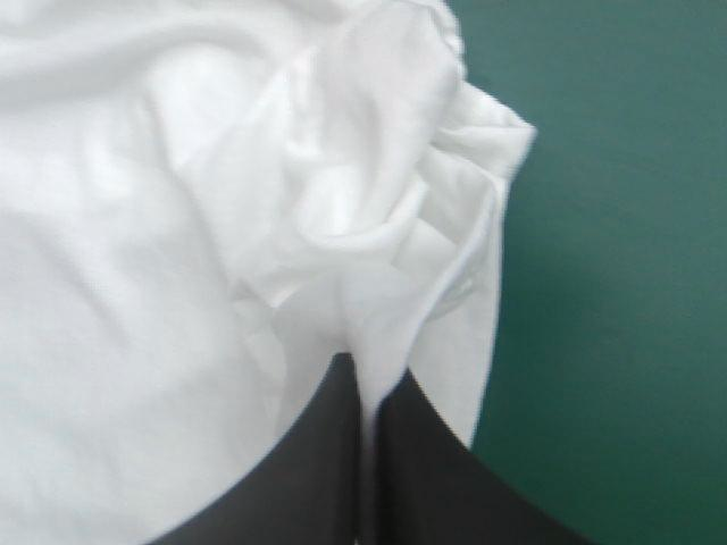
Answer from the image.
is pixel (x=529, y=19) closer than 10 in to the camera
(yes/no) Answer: Yes
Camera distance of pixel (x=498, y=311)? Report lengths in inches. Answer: 7.8 in
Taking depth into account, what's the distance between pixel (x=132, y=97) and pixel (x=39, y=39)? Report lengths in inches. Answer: 1.7 in
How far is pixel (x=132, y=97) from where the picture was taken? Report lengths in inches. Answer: 8.4 in
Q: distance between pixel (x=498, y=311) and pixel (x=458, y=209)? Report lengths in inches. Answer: 1.6 in
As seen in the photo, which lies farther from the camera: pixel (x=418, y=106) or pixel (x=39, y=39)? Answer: Pixel (x=39, y=39)
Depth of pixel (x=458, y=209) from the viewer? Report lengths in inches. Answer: 7.5 in
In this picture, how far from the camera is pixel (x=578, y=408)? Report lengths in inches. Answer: 7.8 in
